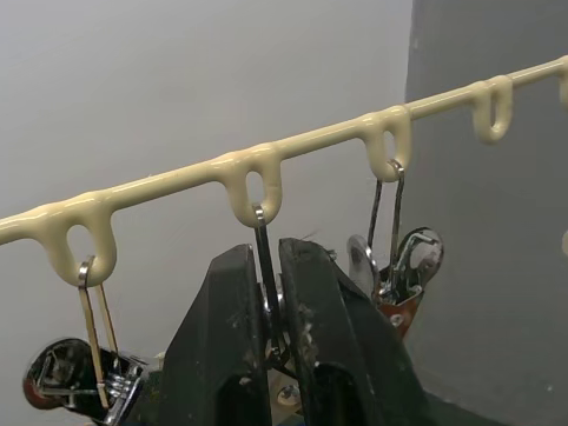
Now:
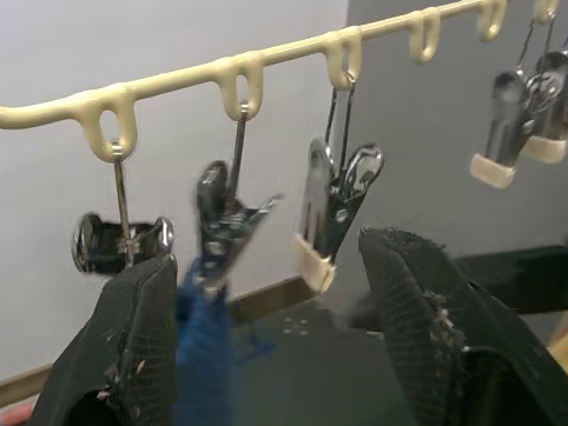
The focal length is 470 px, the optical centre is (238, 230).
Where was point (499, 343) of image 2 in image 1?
on the gripper
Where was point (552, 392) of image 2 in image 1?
on the gripper
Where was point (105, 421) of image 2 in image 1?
on the gripper
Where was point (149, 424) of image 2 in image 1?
on the gripper
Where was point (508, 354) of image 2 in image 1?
on the gripper
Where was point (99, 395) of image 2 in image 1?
on the gripper
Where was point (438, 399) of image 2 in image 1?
on the gripper
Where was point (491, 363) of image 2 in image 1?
on the gripper
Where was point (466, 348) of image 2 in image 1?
on the gripper
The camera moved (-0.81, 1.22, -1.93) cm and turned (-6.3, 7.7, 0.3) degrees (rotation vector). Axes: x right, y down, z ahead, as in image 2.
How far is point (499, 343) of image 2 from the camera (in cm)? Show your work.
In image 1: it moves with the camera, so can't triangulate
Depth ≈ 6.6 cm
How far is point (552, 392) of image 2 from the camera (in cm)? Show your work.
In image 1: it moves with the camera, so can't triangulate
Depth ≈ 6.2 cm
